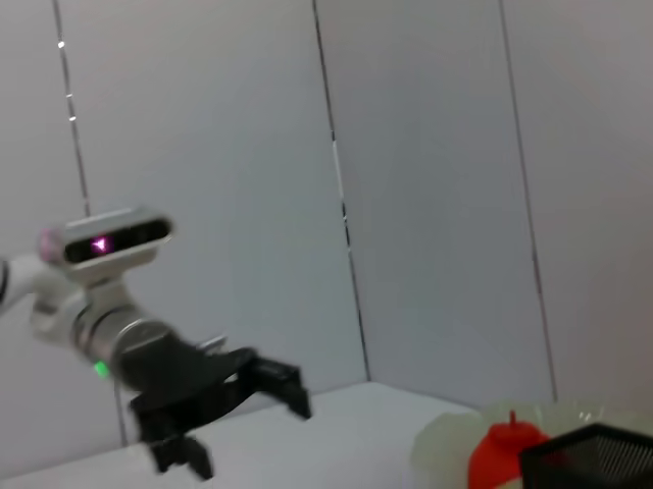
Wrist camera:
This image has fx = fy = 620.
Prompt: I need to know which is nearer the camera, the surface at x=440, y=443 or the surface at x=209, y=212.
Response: Going with the surface at x=440, y=443.

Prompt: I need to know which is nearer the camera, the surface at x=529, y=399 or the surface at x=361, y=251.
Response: Going with the surface at x=529, y=399.

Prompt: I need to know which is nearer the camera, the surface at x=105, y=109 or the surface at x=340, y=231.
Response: Going with the surface at x=105, y=109.

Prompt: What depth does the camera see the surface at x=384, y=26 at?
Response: I'd estimate 88.6cm.

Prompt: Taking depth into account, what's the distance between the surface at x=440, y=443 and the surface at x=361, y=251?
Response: I'd say 46.4cm.

